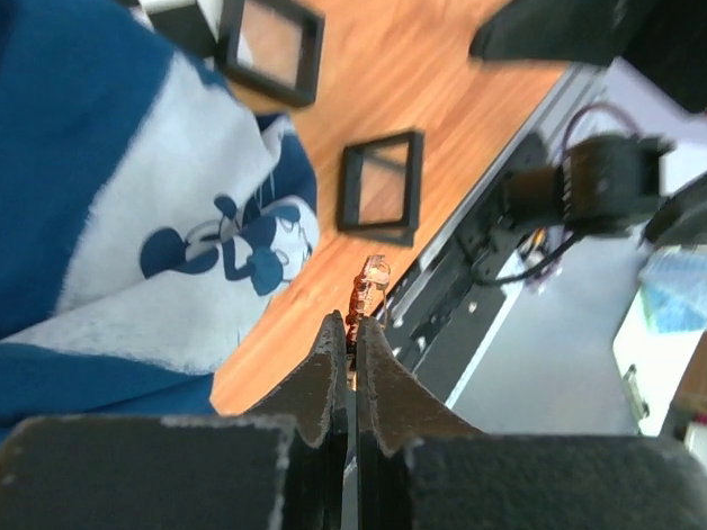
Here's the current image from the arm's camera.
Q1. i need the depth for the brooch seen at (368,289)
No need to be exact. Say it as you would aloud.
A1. One hundred forty-three millimetres.

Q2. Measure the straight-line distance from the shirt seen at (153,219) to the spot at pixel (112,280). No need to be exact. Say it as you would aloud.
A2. Thirty-five millimetres.

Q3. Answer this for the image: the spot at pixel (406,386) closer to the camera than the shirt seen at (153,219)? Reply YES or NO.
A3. YES.

